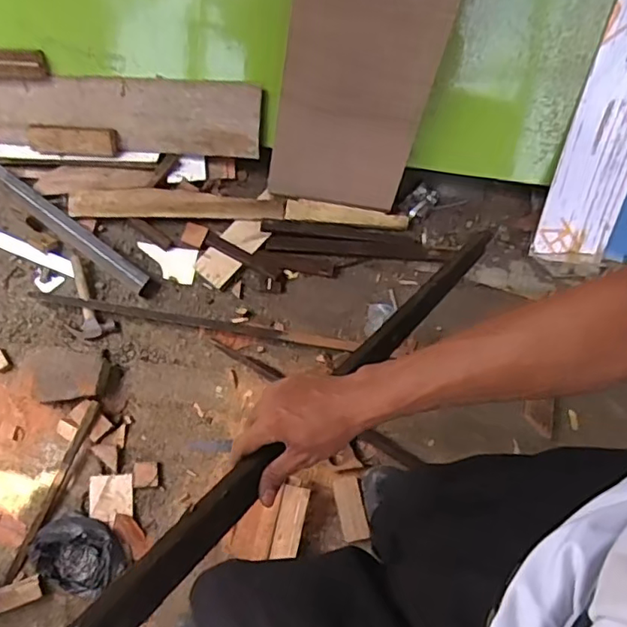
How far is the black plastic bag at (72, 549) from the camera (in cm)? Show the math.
Opposite edges: (47, 523), (107, 586)
Actual span ≈ 20.0 cm
Span in the image = √((107 - 47)² + (586 - 523)²) = 87 px
Focal length ≈ 560 px
Distance from the camera = focal length · actual span / span in the image = 560 · 20.0 / 87 = 128.7 cm
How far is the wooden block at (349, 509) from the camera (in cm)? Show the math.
Opposite edges: (342, 474), (357, 543)
Actual span ≈ 16.7 cm
Span in the image = √((357 - 342)² + (543 - 474)²) = 71 px
Distance from the camera = focal length · actual span / span in the image = 560 · 16.7 / 71 = 131.7 cm
